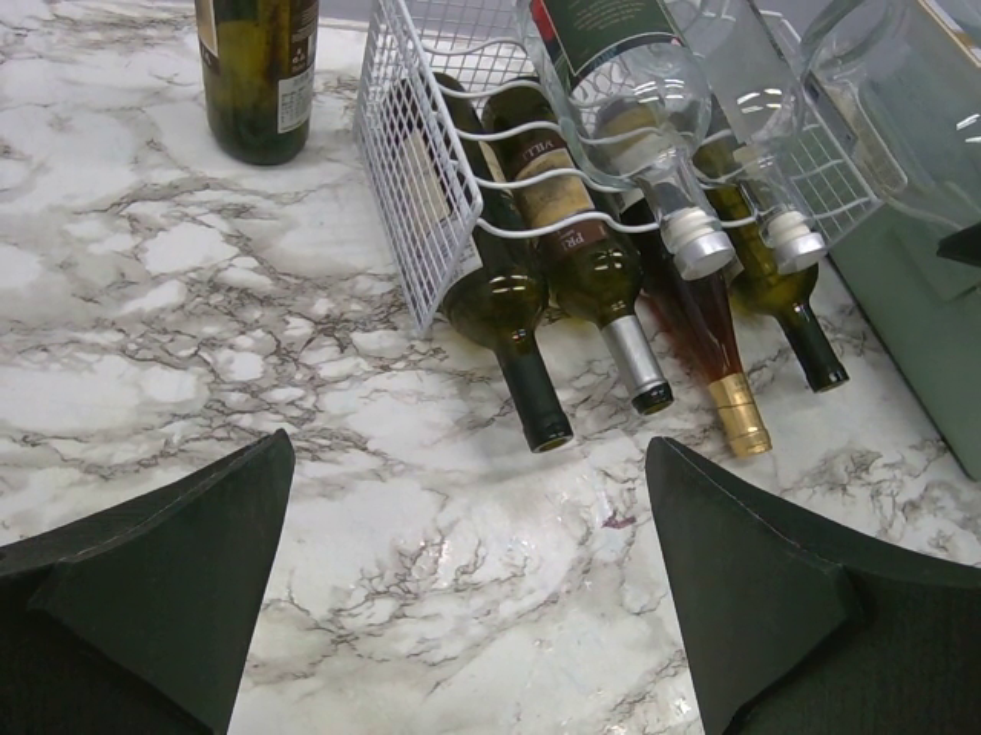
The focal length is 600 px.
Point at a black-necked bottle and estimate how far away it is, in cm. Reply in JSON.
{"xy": [256, 42], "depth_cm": 37.0}
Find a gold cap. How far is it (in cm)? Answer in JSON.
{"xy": [747, 435], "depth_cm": 45.5}
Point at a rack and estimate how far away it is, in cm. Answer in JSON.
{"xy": [417, 49], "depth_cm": 34.7}
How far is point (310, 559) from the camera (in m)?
0.347
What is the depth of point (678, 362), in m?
0.508
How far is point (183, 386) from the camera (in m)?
0.368
